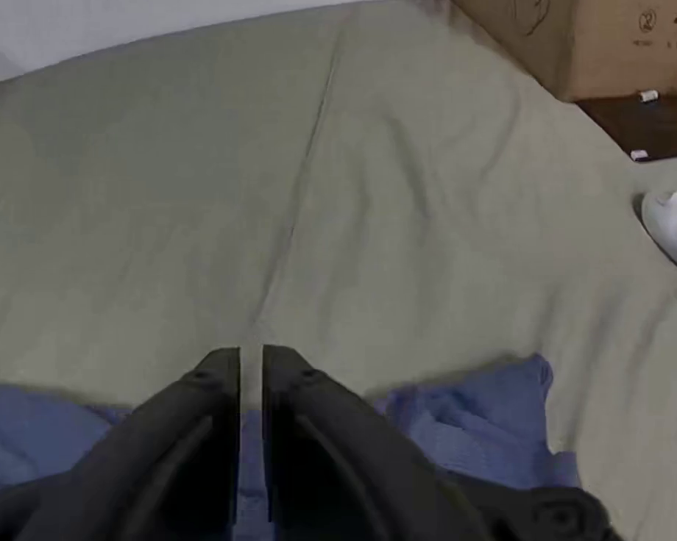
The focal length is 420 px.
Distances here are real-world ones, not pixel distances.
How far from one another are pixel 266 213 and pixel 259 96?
283mm

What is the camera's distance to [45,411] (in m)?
0.299

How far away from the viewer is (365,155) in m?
0.508

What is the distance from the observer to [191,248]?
426 millimetres

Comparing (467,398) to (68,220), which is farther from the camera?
(68,220)

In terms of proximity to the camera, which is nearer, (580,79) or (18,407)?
(18,407)

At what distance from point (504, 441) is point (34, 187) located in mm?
674

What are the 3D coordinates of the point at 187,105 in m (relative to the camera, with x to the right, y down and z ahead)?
(-0.251, -0.276, 0.631)

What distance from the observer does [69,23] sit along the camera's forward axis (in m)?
0.844

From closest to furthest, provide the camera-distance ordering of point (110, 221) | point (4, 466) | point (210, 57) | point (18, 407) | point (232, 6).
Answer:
point (4, 466) → point (18, 407) → point (110, 221) → point (210, 57) → point (232, 6)

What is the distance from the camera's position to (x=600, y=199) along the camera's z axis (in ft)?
1.433

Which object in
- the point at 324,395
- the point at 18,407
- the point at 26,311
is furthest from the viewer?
the point at 26,311

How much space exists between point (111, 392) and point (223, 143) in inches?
14.48

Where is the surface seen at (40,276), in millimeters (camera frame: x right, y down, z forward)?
(-341, 22, 405)

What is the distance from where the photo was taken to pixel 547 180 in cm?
46.2

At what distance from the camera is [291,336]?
0.359 metres

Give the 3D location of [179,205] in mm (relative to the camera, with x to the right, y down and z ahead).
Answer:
(-189, -75, 469)

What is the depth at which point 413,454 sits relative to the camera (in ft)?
0.243

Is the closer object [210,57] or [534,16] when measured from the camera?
[534,16]

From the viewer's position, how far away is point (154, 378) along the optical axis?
1.095 ft

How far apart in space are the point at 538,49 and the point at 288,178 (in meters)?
0.493

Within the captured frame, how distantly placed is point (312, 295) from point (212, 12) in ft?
3.013

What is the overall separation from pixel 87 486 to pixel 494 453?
277 mm
